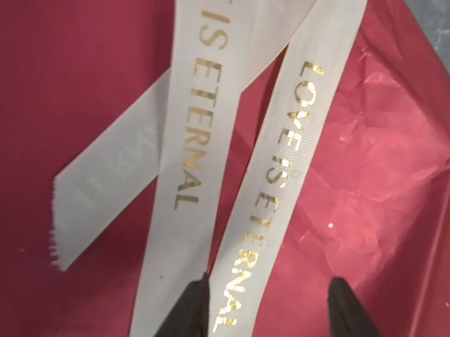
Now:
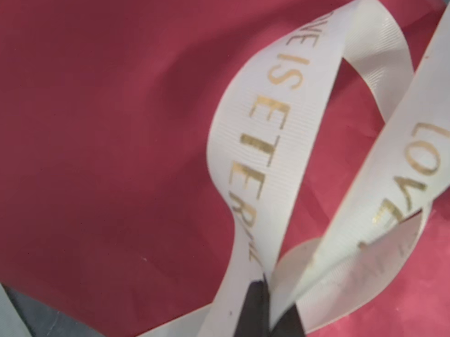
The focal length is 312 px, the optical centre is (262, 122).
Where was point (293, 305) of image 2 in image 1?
moved
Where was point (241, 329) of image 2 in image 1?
on the gripper
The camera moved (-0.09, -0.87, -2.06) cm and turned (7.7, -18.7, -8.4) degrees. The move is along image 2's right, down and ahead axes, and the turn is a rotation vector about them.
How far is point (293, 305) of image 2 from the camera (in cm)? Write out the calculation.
Same point in image 1: it moved, so can't triangulate
Depth by eye ≈ 7.8 cm
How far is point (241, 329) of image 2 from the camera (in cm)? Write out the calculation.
Same point in image 1: it moves with the camera, so can't triangulate
Depth by eye ≈ 7.2 cm
